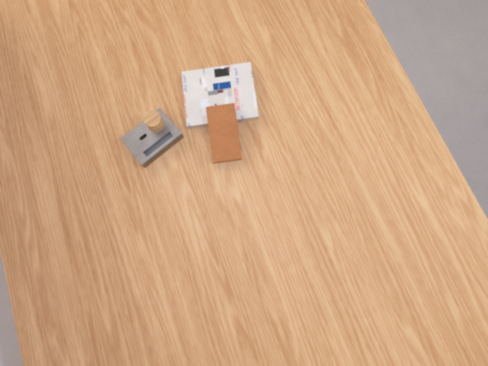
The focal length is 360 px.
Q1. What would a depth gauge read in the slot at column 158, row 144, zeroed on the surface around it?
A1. About 1.0 centimetres

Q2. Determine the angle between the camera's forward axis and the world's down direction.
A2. About 14 deg

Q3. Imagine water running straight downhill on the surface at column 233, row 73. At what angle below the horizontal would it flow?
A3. About 0 deg

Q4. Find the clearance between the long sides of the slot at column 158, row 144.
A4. About 1.1 centimetres

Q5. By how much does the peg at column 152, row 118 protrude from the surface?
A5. About 2.4 centimetres

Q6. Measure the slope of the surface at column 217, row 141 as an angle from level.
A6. About 11 deg

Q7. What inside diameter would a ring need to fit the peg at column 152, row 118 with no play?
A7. About 2.9 centimetres

